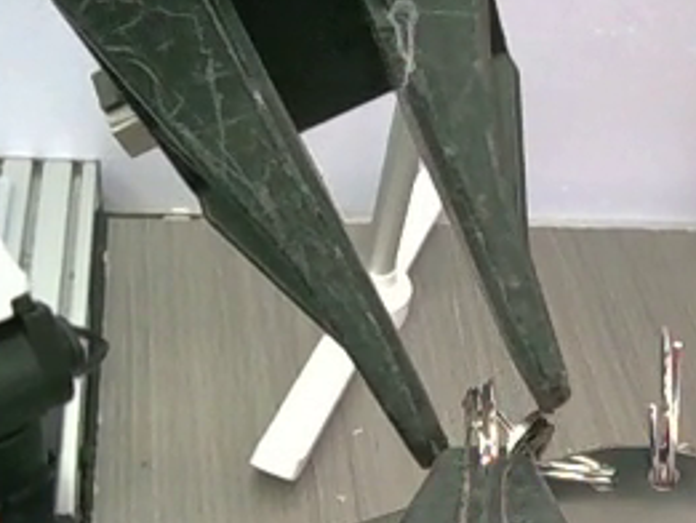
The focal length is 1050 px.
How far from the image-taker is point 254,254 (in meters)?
0.173

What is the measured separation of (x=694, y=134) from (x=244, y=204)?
2.713 ft

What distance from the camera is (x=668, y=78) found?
87.5 centimetres

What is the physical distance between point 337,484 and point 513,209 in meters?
0.539

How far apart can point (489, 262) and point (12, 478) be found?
0.517 metres

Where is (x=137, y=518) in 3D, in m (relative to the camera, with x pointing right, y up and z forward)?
(-0.126, -0.157, 0.648)

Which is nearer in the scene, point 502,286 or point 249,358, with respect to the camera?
point 502,286

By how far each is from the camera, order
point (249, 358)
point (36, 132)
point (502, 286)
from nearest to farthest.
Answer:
point (502, 286) < point (249, 358) < point (36, 132)

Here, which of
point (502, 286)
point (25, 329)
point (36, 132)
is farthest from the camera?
point (36, 132)

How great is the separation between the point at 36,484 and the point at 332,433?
0.613ft

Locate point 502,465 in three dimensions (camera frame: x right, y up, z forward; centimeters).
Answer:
(2.0, -2.6, 13.2)

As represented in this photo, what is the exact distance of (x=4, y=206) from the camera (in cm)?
84.1

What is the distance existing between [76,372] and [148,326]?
0.182 m

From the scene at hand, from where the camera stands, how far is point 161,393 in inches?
28.46

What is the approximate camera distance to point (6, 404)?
0.559 meters

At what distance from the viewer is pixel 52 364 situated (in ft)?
1.870

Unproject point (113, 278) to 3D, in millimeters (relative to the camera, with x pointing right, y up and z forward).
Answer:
(-169, -14, 802)

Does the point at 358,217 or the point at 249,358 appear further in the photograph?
the point at 358,217

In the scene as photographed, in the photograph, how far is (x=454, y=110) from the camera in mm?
160

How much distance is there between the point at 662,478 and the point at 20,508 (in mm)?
549

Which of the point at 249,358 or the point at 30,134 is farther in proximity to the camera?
the point at 30,134

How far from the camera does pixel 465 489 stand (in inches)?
4.78

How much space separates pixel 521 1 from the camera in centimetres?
82.2
